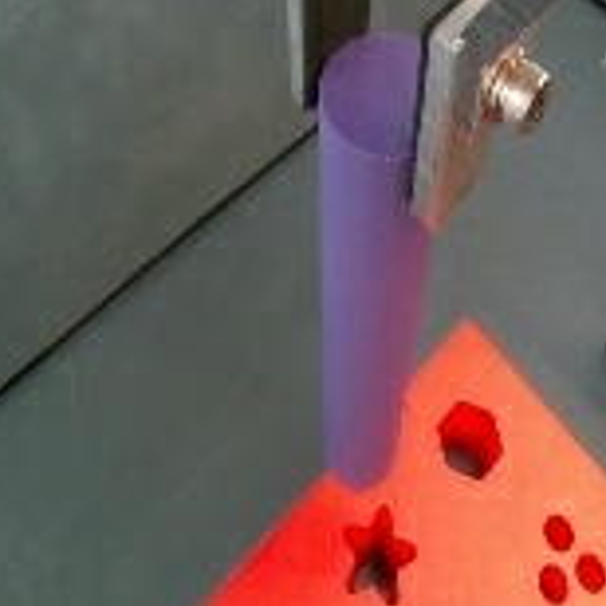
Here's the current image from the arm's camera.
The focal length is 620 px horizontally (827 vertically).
I'd like the distance from the camera to the spot at pixel (568, 348). Measure in cm.
40.6

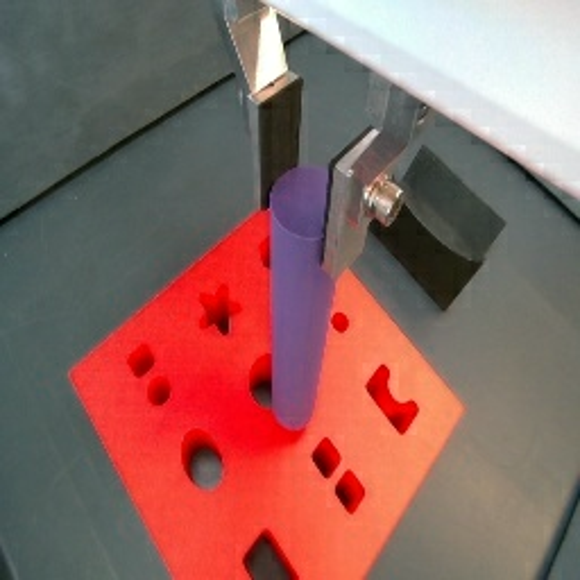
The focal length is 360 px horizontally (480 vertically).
I'd like the distance from the camera to the spot at pixel (418, 227). Measure in cm.
35.9

